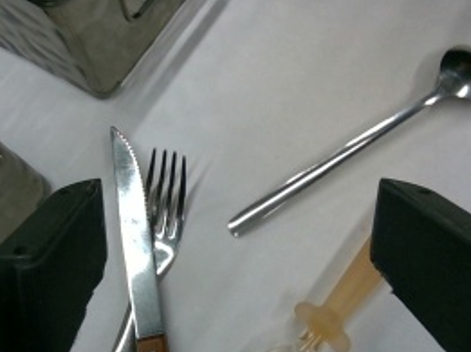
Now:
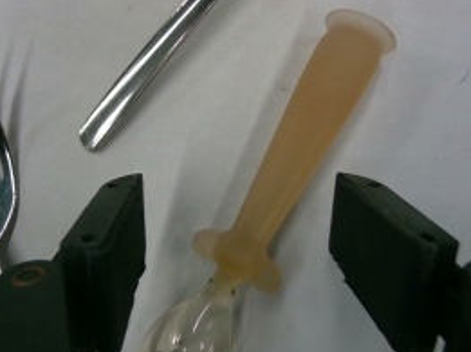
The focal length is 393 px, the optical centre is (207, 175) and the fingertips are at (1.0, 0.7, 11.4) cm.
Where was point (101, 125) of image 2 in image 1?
[243, 221]
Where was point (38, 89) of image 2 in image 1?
[208, 188]
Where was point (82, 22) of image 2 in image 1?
[246, 157]
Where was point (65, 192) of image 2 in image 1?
[209, 256]
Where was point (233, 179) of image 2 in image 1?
[321, 276]
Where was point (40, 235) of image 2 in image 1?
[185, 281]
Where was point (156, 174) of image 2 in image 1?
[272, 260]
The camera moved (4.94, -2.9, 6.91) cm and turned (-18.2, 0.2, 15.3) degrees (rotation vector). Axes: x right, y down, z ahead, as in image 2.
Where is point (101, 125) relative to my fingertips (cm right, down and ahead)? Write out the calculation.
Same point in image 1: (243, 221)
Lens distortion: small
With the camera's turn undone = (243, 221) rotated by (18.2, -0.2, -15.3) degrees = (236, 85)
Parallax in x = 236 - 101 = 135 px
Pixels from centre = 236 - 207 = 29 px
Depth = (focal length · move right - pixels from centre · move ahead) / parallax = (393 · 4.94 - 29 · 6.91) / 135 = (1941.42 - 200.39) / 135 = 1741.03 / 135 = 12.9 cm
Right of the camera = (x - centre x) · depth / focal length = (101 - 207) · 12.9 / 393 = -3.5 cm
Down from the camera = (y - centre y) · depth / focal length = (125 - 175) · 12.9 / 393 = -1.6 cm
From the fingertips = (right, down, depth) - fingertips = (-3.5, -1.6, 12.9) - (1.0, 0.7, 11.4) = (-4.5, -2.3, 1.5) cm
Would the fingertips close on that exact spot? no
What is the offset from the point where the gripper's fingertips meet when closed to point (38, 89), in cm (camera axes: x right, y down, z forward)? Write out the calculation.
Same point in image 1: (208, 188)
Lens distortion: small
With the camera's turn undone = (208, 188) rotated by (18.2, -0.2, -15.3) degrees = (193, 61)
Parallax in x = 193 - 38 = 155 px
Pixels from centre = 193 - 207 = -14 px
Depth = (focal length · move right - pixels from centre · move ahead) / parallax = (393 · 4.94 - (-14) · 6.91) / 155 = (1941.42 - (-96.74)) / 155 = 2038.16 / 155 = 13.1 cm
Right of the camera = (x - centre x) · depth / focal length = (38 - 207) · 13.1 / 393 = -5.6 cm
Down from the camera = (y - centre y) · depth / focal length = (89 - 175) · 13.1 / 393 = -2.9 cm
From the fingertips = (right, down, depth) - fingertips = (-5.6, -2.9, 13.1) - (1.0, 0.7, 11.4) = (-6.6, -3.6, 1.7) cm
Would the fingertips close on that exact spot? no
